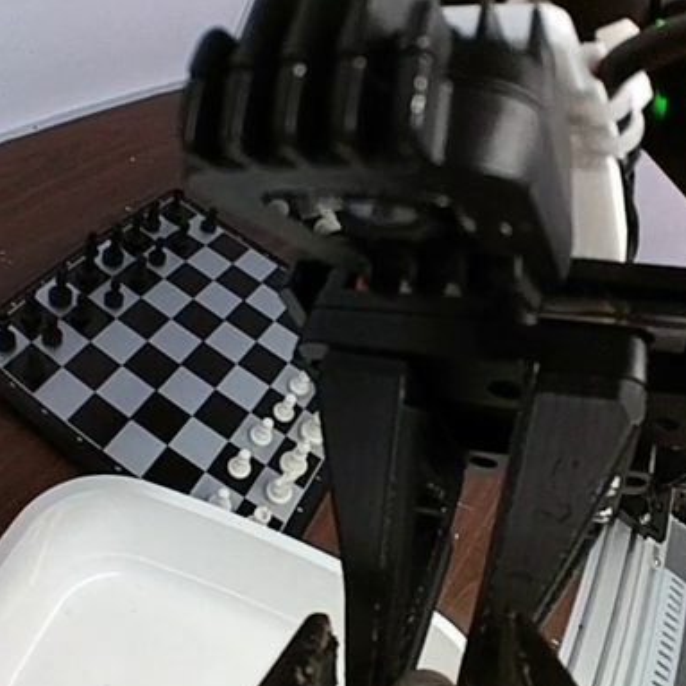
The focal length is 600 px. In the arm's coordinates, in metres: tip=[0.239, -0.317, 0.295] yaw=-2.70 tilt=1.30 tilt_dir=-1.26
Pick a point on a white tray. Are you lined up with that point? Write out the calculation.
White tray: pixel (129, 611)
Where the gripper would land, going straight down: (383, 664)
Gap right in the picture ≈ -0.059 m
Gap up in the picture ≈ 0.080 m
Picture right, in the arm's axes = (cos(yaw), sin(yaw)) = (cos(-2.70), sin(-2.70)) = (-0.904, -0.427)
Picture up, in the arm's axes = (-sin(yaw), cos(yaw)) = (0.427, -0.904)
Move = gap right × picture right + gap up × picture up = -0.059 × (-0.904, -0.427) + 0.080 × (0.427, -0.904) = (0.087, -0.047) m
Goal = tip + move = (0.239, -0.317) + (0.087, -0.047) = (0.326, -0.364) m
Distance to move = √(0.087² + (-0.047)²) = 0.099 m
Lined up (within 0.02 m)? 0.099 ≥ 0.02, so no
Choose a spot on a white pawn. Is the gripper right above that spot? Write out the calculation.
White pawn: pixel (240, 464)
Where the gripper would land, going straight down: (383, 664)
Gap right in the picture ≈ -0.014 m
Gap up in the picture ≈ 0.196 m
Picture right, in the arm's axes = (cos(yaw), sin(yaw)) = (cos(-2.70), sin(-2.70)) = (-0.904, -0.427)
Picture up, in the arm's axes = (-sin(yaw), cos(yaw)) = (0.427, -0.904)
Move = gap right × picture right + gap up × picture up = -0.014 × (-0.904, -0.427) + 0.196 × (0.427, -0.904) = (0.096, -0.171) m
Goal = tip + move = (0.239, -0.317) + (0.096, -0.171) = (0.335, -0.488) m
Distance to move = √(0.096² + (-0.171)²) = 0.196 m
Lined up (within 0.02 m)? 0.196 ≥ 0.02, so no
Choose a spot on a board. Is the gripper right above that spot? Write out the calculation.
Board: pixel (149, 382)
Where the gripper would land, going straight down: (383, 664)
Gap right in the picture ≈ -0.093 m
Gap up in the picture ≈ 0.240 m
Picture right, in the arm's axes = (cos(yaw), sin(yaw)) = (cos(-2.70), sin(-2.70)) = (-0.904, -0.427)
Picture up, in the arm's axes = (-sin(yaw), cos(yaw)) = (0.427, -0.904)
Move = gap right × picture right + gap up × picture up = -0.093 × (-0.904, -0.427) + 0.240 × (0.427, -0.904) = (0.187, -0.177) m
Goal = tip + move = (0.239, -0.317) + (0.187, -0.177) = (0.426, -0.494) m
Distance to move = √(0.187² + (-0.177)²) = 0.257 m
Lined up (within 0.02 m)? 0.257 ≥ 0.02, so no
